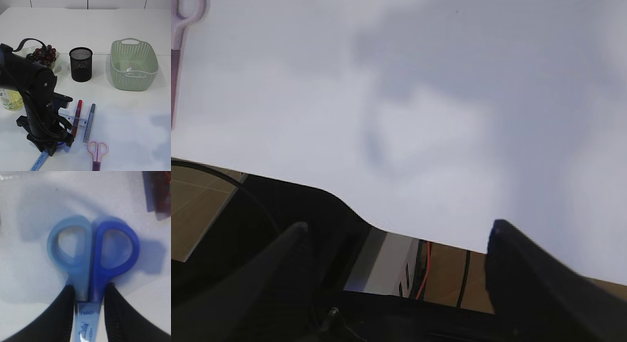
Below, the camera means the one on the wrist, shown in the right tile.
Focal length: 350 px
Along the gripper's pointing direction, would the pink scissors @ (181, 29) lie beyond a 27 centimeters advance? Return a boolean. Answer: False
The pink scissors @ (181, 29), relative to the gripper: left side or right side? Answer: Left.
